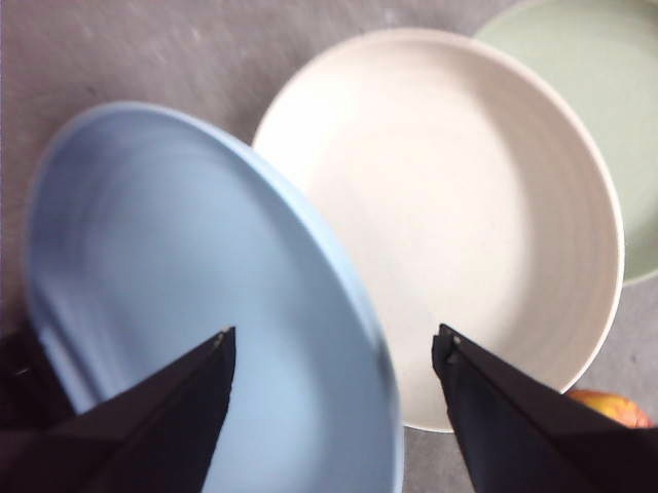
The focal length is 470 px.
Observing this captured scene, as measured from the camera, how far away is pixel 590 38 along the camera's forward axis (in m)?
0.318

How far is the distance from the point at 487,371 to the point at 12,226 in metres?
0.292

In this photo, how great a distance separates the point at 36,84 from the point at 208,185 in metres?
0.217

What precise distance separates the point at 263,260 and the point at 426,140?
0.371 feet

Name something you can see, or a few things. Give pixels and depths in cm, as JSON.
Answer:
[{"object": "blue plate", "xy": [185, 278], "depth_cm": 20.8}]

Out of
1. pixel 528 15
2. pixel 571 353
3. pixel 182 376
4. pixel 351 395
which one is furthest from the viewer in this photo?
pixel 528 15

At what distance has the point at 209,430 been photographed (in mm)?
110

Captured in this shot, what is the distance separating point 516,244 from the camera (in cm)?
23.0

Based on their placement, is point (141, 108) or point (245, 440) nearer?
point (141, 108)

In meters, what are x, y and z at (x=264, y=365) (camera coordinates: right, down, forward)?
(-0.030, 0.050, 0.198)

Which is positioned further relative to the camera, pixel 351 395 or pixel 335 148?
pixel 335 148

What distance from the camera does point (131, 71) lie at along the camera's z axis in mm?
341

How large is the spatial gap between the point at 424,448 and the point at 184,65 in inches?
12.94

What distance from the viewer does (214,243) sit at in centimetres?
19.4

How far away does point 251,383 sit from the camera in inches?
8.00

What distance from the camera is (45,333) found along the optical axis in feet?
0.776

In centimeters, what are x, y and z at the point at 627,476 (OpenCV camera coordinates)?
(3.8, 3.0, 6.0)

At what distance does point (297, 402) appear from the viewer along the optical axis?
0.191 metres
